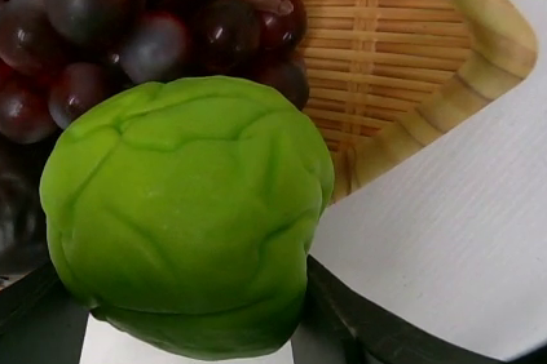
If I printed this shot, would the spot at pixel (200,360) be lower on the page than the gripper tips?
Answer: yes
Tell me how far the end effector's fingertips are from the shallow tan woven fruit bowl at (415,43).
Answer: 93 mm
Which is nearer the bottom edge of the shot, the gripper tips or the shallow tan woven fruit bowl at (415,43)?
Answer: the gripper tips
